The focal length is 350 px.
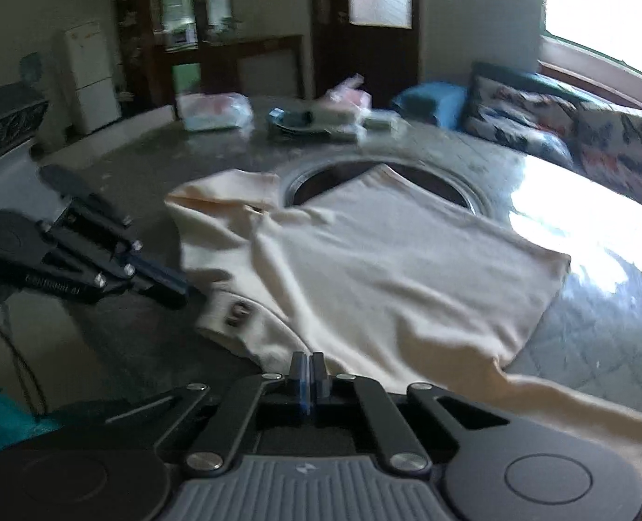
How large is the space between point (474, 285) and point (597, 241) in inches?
9.88

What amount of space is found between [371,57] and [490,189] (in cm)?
234.7

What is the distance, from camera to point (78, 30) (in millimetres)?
2514

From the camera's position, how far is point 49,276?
13.9 centimetres

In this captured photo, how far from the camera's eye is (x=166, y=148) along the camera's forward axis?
0.576m

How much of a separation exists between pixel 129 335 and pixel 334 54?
2767mm

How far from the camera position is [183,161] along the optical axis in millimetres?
517

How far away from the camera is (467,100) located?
5.578 ft

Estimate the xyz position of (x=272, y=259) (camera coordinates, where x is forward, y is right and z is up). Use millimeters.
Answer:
(314, -44, 1)

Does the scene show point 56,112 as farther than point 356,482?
Yes

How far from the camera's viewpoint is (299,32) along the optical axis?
7.492 feet

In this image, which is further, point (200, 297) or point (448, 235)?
point (448, 235)

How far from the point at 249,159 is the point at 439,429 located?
19.74 inches

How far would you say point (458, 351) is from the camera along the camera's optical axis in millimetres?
226

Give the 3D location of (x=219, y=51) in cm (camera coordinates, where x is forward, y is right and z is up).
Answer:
(216.6, -73.6, 157.2)

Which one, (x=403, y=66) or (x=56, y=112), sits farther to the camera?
(x=56, y=112)

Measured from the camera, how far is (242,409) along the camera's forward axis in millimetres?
77

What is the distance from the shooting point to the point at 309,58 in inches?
94.05

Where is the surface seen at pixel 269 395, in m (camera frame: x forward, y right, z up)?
(0.097, -0.015, -0.040)

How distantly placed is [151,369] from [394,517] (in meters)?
0.245

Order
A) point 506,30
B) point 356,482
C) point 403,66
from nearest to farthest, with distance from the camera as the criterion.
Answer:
point 356,482, point 506,30, point 403,66

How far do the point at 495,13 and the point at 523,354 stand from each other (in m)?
2.203

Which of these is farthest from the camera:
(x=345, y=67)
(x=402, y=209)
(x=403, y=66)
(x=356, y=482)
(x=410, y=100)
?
(x=345, y=67)
